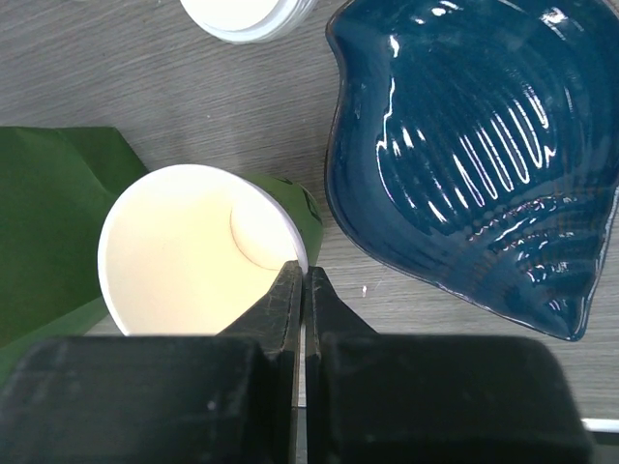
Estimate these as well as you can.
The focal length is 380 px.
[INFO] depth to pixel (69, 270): 19.6 centimeters
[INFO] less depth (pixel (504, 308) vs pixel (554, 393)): pixel (554, 393)
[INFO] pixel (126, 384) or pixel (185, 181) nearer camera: pixel (126, 384)
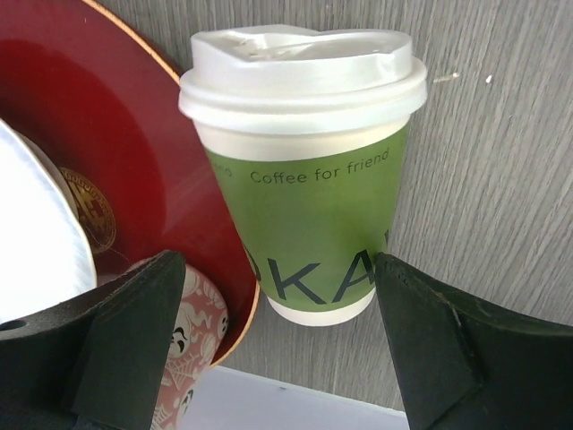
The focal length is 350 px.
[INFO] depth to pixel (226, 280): 24.6 centimeters
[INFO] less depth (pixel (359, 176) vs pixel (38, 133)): pixel (359, 176)
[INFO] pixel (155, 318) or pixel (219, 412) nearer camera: pixel (155, 318)
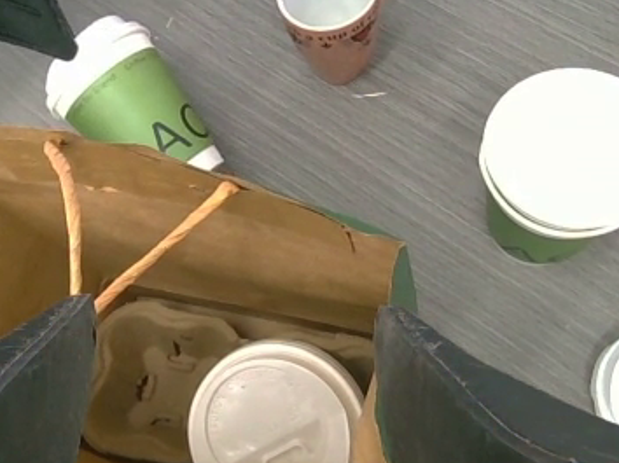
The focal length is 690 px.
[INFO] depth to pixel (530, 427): 8.3 centimeters
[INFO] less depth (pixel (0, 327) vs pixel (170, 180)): pixel (170, 180)
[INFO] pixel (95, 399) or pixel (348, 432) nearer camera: pixel (348, 432)
